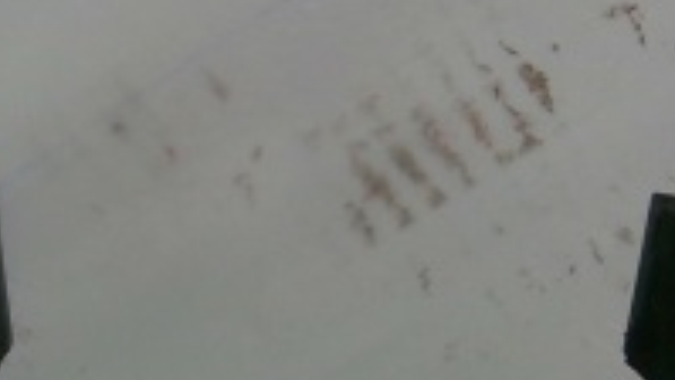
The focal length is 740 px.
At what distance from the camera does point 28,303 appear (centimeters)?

20.4

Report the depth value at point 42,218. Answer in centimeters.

20.1

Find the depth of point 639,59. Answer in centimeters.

22.5

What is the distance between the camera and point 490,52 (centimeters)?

21.6

